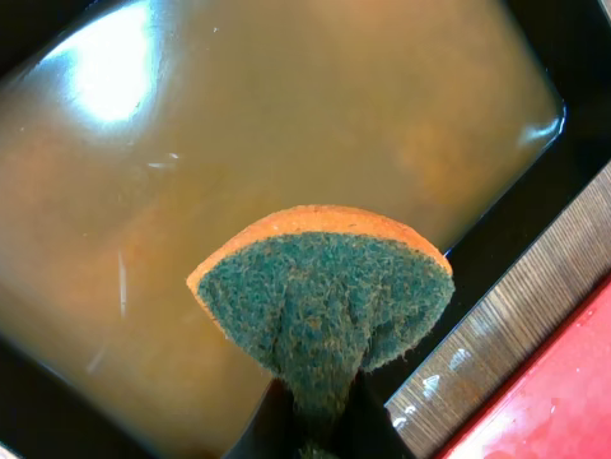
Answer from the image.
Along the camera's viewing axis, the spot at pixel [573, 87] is 19.5 cm out.
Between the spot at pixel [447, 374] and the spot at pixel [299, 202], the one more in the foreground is the spot at pixel [299, 202].
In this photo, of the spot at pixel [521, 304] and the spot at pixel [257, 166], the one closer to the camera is the spot at pixel [257, 166].
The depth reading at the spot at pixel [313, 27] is 17.3 cm.
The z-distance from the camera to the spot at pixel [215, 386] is 17.9 cm.
